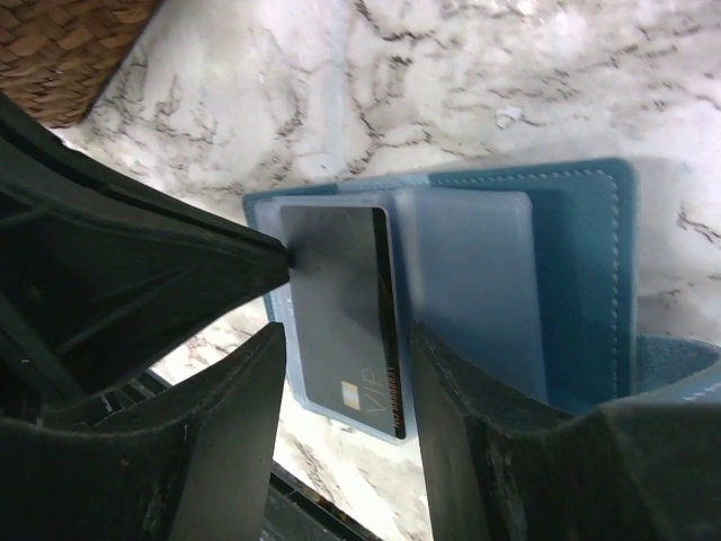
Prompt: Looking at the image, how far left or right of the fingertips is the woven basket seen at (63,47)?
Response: Should be 124 mm to the left.

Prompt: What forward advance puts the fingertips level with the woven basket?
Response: Something like 119 mm.

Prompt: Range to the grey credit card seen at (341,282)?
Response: It's roughly 164 mm from the lens.

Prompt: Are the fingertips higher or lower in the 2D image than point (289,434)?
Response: In the 2D image, the fingertips appear higher than point (289,434).

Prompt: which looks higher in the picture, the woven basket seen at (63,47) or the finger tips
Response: The woven basket seen at (63,47) is higher in the picture.

